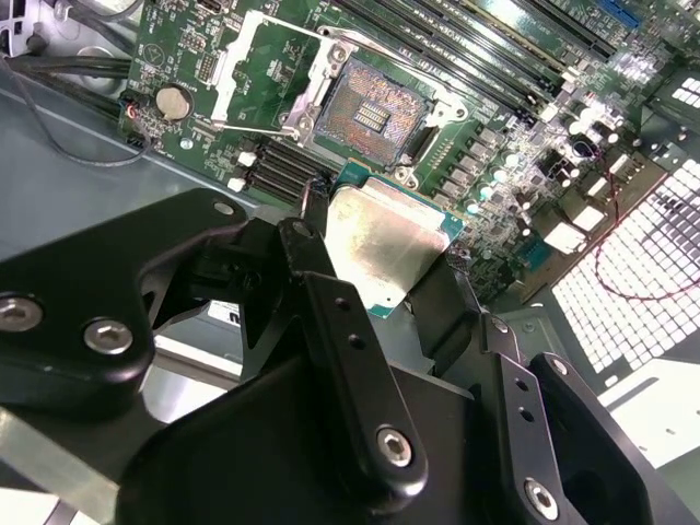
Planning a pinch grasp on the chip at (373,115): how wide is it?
about 5.7 cm
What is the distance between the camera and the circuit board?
about 26.2 cm
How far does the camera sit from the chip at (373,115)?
about 26.8 cm
